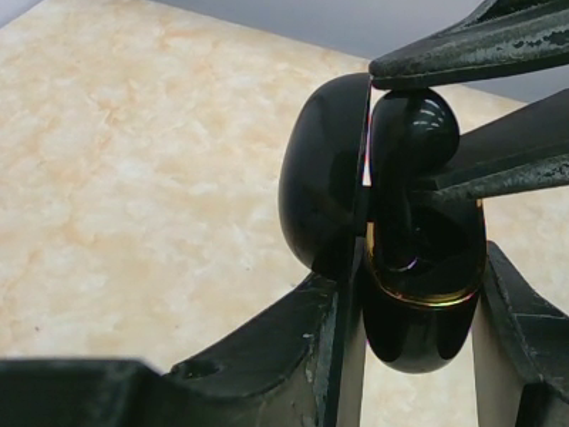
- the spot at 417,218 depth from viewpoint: 11.2cm
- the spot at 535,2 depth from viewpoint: 12.0cm
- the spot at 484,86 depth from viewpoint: 77.3cm
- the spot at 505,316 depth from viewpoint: 9.3cm
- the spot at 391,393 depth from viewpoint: 44.7cm
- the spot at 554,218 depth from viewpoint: 59.0cm
